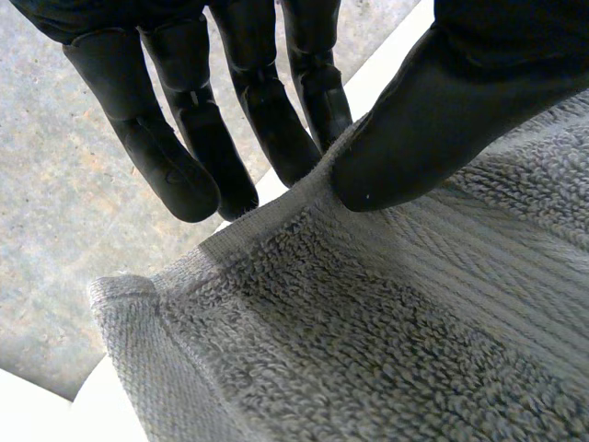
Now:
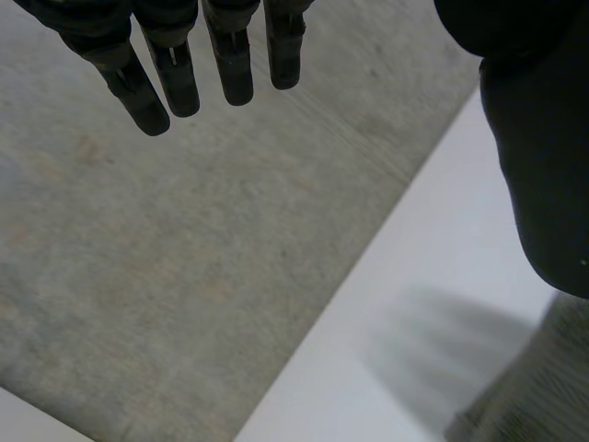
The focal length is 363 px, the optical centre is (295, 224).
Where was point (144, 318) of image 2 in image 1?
[17, 221]
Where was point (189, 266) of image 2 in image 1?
[74, 172]
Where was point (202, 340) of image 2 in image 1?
[85, 250]
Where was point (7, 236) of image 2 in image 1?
out of view
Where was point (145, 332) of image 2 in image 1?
[18, 237]
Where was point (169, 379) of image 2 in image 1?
[45, 287]
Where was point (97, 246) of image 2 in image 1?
out of view
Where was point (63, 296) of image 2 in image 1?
out of view
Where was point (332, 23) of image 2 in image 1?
out of view
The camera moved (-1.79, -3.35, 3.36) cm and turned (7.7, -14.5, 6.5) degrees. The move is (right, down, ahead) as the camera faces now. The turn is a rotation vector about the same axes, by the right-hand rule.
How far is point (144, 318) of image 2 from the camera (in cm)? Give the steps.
In image 1: (17, 221)
Lens distortion: small
With the camera's turn undone = (17, 221) rotated by (-7.7, 14.5, -6.5) degrees = (143, 290)
Parallax in y = 290 - 318 = -28 px
Pixels from centre = 290 - 224 = 66 px
Depth = (focal length · move down - pixels from centre · move ahead) / parallax = (363 · (-3.35) - 66 · 3.36) / (-28) = (-1216.05 - 221.76) / (-28) = -1437.81 / (-28) = 51.4 cm
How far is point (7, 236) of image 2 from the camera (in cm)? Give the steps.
In image 1: out of view, so can't triangulate
Depth ≈ 47.9 cm
